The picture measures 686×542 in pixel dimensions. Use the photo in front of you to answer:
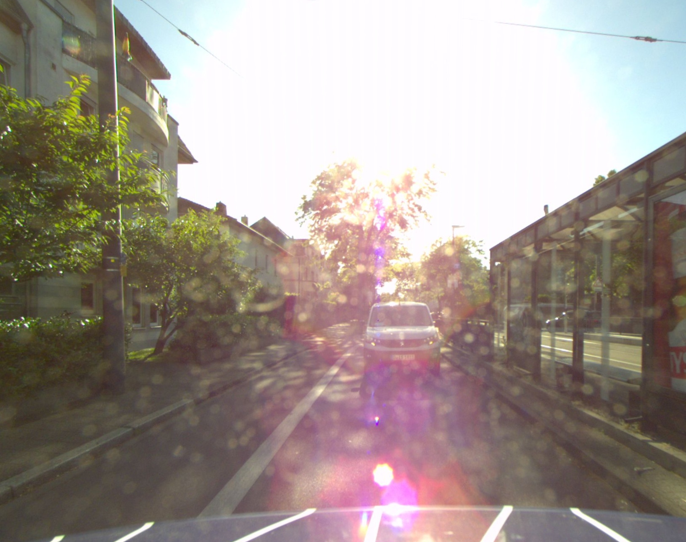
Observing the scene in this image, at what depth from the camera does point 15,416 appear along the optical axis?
206 inches

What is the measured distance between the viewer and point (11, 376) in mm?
5144

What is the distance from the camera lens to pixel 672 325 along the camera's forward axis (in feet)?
9.99

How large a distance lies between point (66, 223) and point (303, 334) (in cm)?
1674

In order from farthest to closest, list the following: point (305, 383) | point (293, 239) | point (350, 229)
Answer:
1. point (293, 239)
2. point (350, 229)
3. point (305, 383)

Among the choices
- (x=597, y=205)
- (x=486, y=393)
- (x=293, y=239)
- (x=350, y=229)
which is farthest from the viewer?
(x=293, y=239)

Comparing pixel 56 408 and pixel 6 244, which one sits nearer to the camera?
pixel 56 408

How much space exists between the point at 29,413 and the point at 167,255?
239 inches

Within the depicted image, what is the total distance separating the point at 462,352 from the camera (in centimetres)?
1162

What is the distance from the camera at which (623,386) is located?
413cm

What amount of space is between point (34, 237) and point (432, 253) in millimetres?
51197

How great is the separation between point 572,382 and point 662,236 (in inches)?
87.6

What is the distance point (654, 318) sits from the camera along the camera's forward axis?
3.21 meters

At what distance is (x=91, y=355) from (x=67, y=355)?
524 millimetres

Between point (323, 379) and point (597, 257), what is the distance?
21.7ft

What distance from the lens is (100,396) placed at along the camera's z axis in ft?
21.3

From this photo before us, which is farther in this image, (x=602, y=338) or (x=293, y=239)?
(x=293, y=239)

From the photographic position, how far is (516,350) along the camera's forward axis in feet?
22.4

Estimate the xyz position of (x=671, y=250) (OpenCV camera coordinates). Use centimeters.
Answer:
(288, -18, 311)

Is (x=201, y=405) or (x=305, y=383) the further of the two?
(x=305, y=383)

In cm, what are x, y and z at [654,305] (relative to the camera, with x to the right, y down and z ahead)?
(285, 31, 321)

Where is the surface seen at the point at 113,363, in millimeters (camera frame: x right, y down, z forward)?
(-3738, 1557, 6584)

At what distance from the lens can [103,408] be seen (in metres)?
6.33
